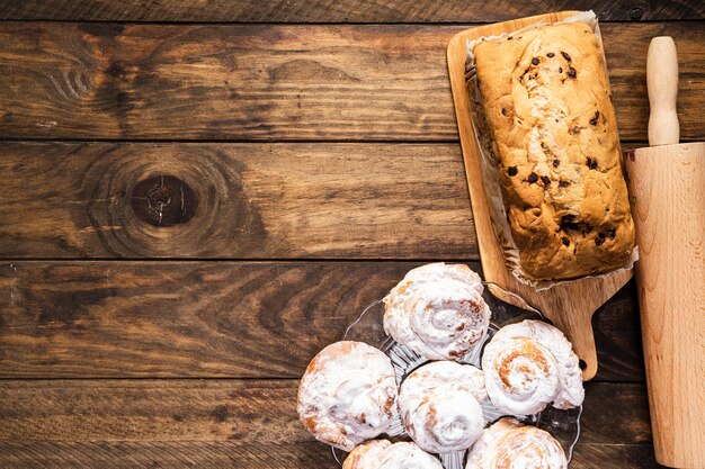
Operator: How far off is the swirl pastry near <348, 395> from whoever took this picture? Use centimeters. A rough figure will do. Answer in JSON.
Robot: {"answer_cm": 89}
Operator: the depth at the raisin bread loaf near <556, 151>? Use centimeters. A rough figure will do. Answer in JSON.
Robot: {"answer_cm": 89}
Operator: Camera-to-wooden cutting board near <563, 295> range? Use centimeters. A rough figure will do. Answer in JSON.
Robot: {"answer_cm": 99}
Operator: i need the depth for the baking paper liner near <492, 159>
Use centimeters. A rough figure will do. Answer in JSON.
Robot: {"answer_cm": 97}
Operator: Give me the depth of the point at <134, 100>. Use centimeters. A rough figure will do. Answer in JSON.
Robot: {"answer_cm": 101}
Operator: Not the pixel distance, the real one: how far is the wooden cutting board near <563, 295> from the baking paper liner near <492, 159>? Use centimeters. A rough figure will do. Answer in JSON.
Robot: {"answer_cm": 15}
